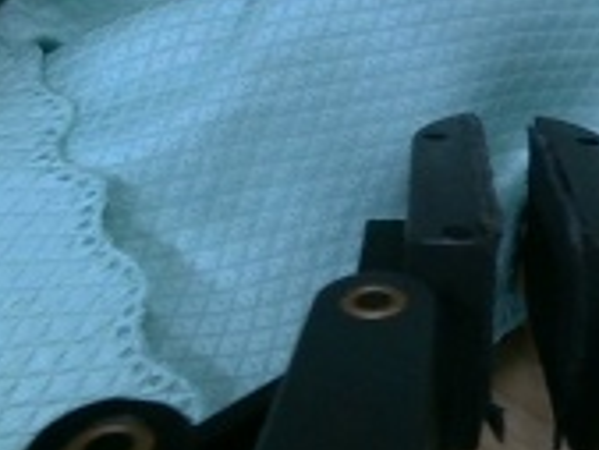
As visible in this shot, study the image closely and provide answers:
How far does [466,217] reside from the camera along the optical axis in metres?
0.074

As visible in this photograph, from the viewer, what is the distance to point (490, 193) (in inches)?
3.09

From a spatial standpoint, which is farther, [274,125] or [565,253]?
[274,125]

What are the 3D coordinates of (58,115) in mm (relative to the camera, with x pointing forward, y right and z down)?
(106, -30, -14)

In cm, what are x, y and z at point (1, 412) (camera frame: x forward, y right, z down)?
(8.9, -3.0, 1.9)

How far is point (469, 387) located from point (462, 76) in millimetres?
40

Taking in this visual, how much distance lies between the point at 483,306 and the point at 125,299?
0.042 meters

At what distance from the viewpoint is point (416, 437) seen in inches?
2.16

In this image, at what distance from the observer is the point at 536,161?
8.6cm

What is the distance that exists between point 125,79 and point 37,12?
2.0 cm

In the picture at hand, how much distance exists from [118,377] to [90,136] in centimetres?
3.2

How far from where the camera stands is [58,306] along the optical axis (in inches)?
3.68

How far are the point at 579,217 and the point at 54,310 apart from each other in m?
0.059

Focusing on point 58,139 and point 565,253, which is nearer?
point 565,253

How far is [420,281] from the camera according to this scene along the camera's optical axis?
0.070m

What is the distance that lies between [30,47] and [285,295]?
50mm

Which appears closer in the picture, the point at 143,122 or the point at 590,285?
the point at 590,285

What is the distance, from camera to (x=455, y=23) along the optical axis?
0.306 ft

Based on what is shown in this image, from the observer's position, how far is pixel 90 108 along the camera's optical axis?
10.5cm

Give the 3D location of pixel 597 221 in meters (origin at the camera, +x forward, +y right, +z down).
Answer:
(0.070, 0.028, 0.000)

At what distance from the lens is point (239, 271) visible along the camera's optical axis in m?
0.095
